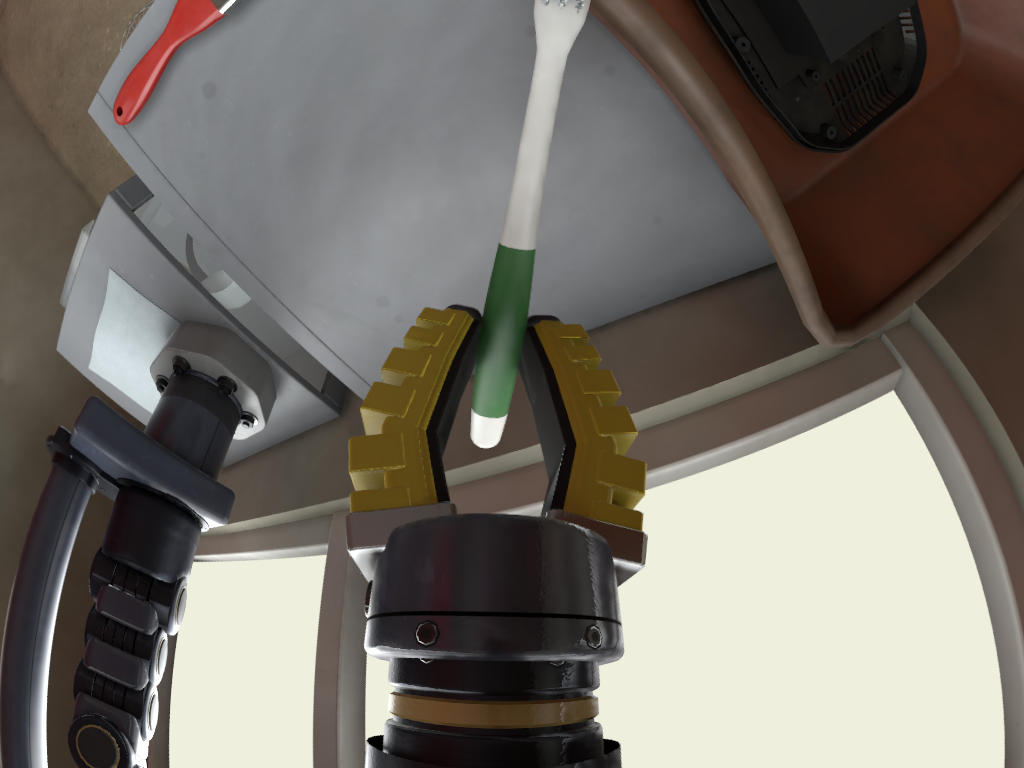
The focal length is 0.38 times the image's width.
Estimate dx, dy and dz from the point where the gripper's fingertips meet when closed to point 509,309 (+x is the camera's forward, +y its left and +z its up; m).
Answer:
(-0.006, -0.003, 0.017)

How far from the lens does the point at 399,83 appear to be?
7.30 inches

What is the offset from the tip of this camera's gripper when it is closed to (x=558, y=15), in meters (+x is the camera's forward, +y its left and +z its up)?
(-0.060, -0.015, 0.080)

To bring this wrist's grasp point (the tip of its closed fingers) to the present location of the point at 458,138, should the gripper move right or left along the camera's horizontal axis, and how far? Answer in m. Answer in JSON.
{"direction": "left", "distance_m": 0.031}

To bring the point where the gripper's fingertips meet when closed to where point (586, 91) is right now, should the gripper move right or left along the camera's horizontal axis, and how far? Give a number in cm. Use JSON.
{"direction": "right", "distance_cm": 5.1}

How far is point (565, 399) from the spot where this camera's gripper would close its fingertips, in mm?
29

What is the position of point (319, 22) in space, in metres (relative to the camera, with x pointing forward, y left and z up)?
(0.144, 0.117, 0.220)

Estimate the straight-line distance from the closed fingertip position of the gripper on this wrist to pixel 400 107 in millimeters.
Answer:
198

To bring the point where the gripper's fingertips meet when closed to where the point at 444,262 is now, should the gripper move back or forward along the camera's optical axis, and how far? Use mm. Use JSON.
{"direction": "forward", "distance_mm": 169}

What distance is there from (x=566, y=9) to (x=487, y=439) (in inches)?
6.01

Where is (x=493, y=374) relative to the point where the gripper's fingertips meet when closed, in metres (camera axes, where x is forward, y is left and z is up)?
(0.012, 0.003, -0.003)

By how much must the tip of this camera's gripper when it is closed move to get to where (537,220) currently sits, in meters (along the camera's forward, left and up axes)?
(-0.022, -0.011, 0.039)

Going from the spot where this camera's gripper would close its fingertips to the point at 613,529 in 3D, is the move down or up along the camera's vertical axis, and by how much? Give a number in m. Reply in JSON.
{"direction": "down", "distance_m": 0.035}

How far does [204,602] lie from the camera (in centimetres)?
47.5

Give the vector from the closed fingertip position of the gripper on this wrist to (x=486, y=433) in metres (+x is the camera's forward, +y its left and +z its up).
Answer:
(0.037, 0.007, -0.026)

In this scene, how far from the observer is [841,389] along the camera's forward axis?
22.7 cm

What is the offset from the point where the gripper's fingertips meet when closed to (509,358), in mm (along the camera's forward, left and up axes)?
(7, -3, 3)

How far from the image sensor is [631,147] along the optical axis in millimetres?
225
